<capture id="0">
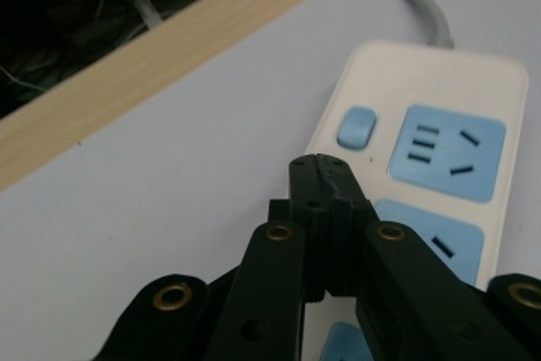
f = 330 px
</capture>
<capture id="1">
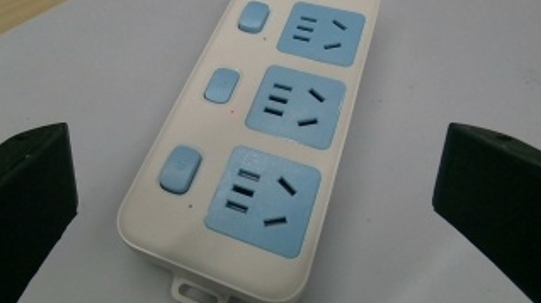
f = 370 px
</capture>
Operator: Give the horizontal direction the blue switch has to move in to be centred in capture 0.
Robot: left
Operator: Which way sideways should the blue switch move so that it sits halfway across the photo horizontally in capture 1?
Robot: right
